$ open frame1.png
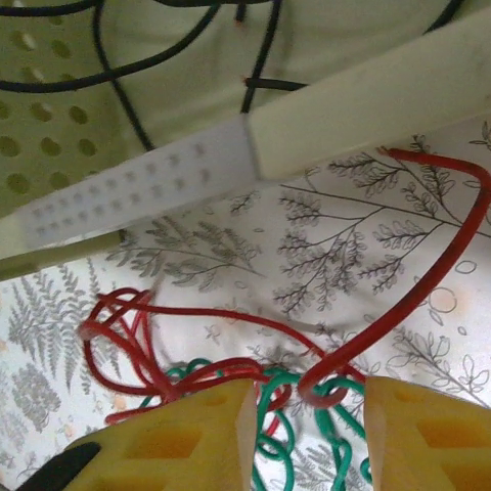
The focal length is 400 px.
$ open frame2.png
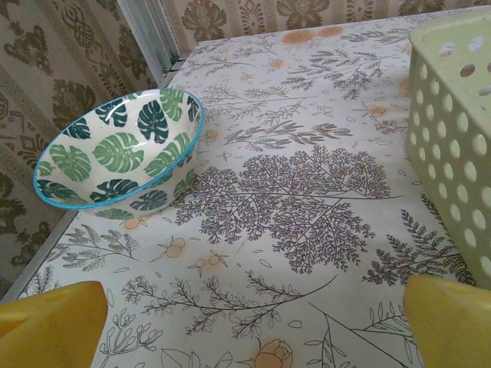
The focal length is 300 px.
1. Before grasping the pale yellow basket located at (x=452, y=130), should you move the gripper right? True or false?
True.
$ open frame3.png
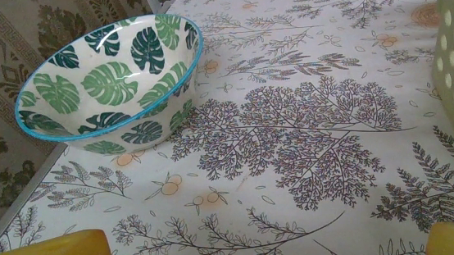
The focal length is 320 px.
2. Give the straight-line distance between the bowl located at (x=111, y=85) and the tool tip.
0.206 m.
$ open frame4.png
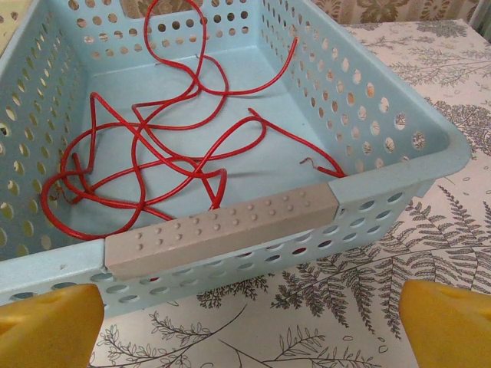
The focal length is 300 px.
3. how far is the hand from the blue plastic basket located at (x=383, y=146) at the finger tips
0.119 m.
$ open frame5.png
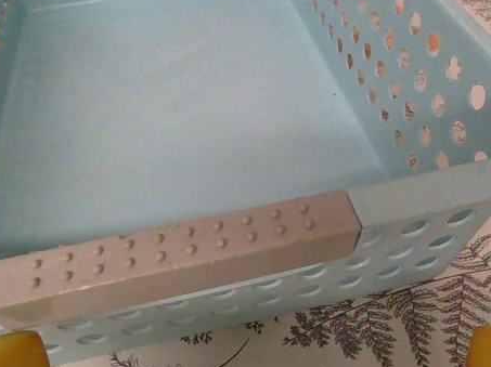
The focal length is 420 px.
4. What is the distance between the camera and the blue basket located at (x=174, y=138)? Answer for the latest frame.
0.224 m.
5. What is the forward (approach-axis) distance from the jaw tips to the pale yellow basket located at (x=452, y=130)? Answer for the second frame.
0.062 m.
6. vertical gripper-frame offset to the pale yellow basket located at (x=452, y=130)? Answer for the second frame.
Up 0.035 m.
